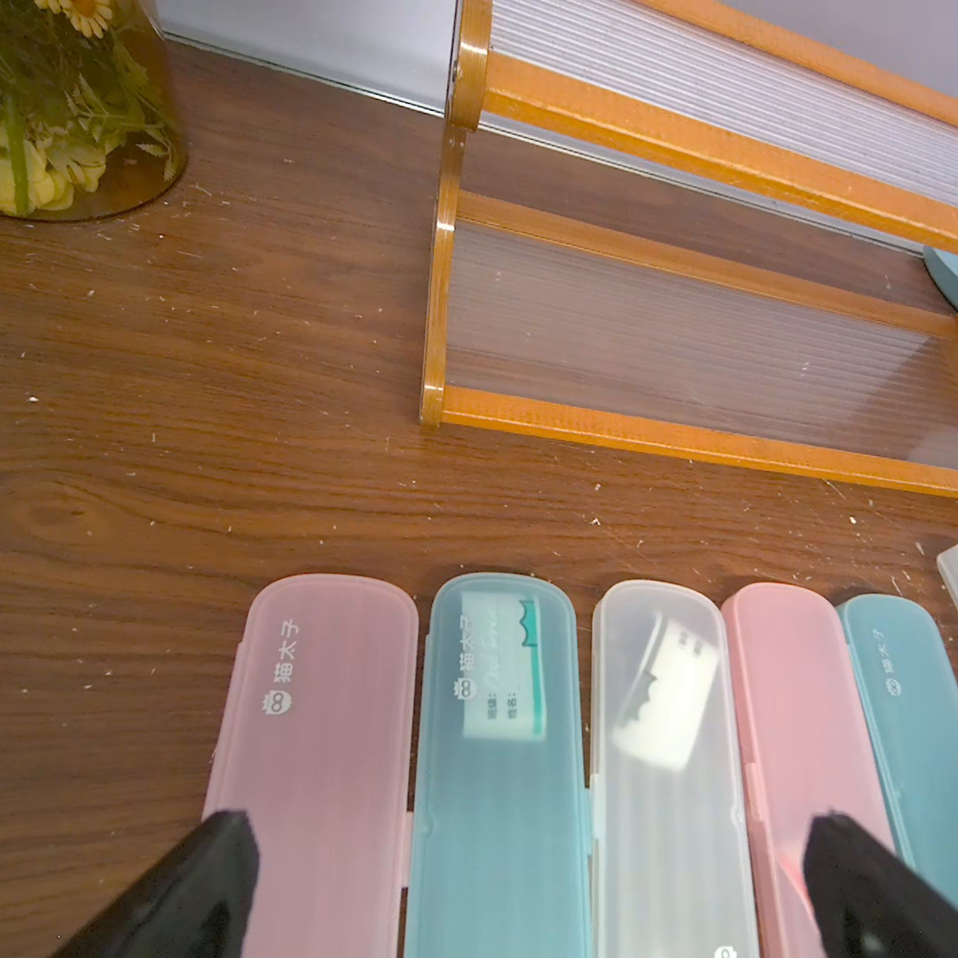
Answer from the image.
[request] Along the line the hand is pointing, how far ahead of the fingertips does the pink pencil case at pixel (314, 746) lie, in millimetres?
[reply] ~96 millimetres.
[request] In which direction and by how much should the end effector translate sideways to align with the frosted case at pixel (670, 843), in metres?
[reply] 0.057 metres to the right.
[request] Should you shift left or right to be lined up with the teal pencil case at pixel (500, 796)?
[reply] Left.
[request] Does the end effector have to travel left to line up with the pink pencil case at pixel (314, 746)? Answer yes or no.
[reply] Yes.
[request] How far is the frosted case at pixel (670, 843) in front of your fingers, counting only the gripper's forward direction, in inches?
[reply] ~3.8 inches.
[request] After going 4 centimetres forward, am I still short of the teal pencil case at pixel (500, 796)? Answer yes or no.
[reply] Yes.
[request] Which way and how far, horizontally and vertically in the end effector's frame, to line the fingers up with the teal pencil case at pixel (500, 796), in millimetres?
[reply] 20 millimetres to the left, 118 millimetres down.
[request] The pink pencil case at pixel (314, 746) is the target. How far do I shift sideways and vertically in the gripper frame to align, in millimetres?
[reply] 95 millimetres to the left, 90 millimetres down.
